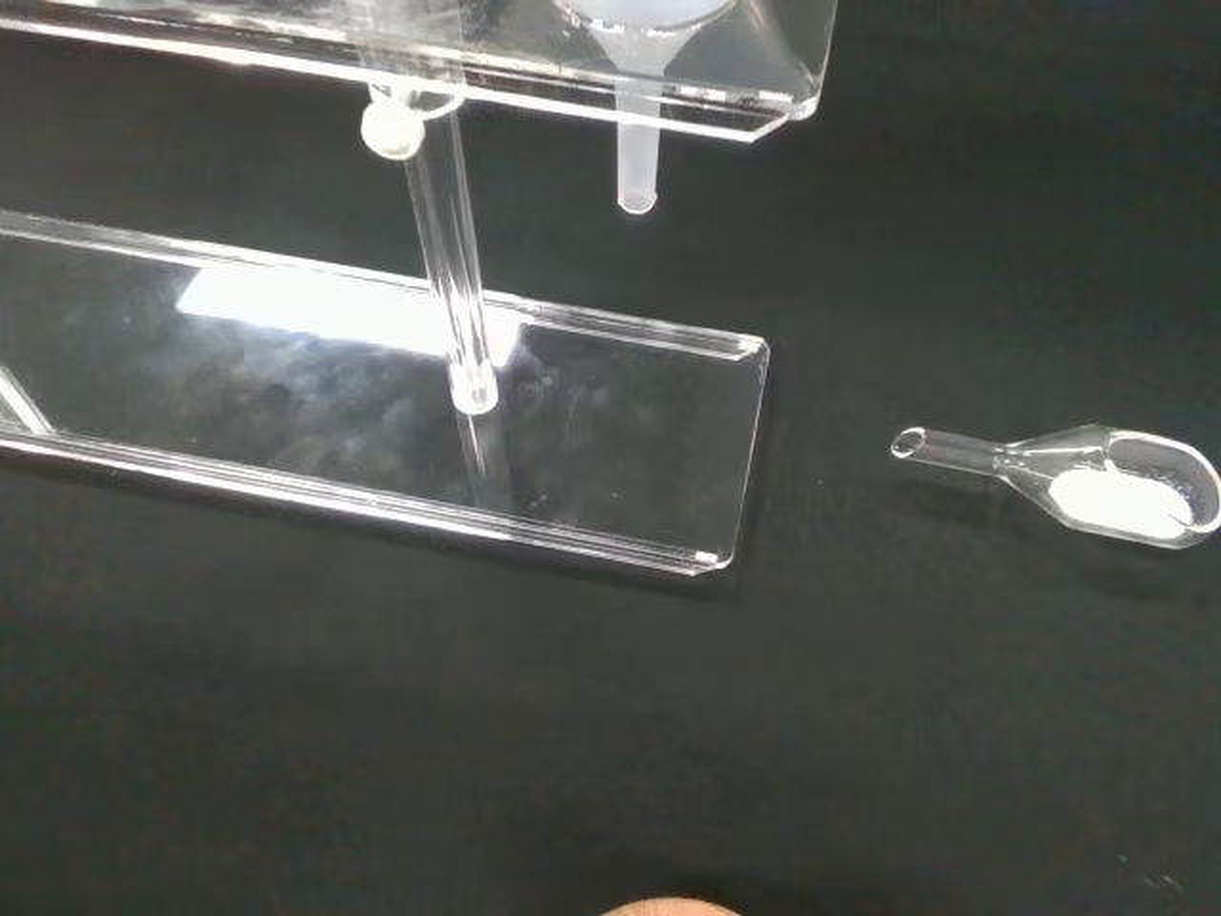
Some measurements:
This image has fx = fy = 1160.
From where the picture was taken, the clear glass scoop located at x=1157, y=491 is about 15 in away.
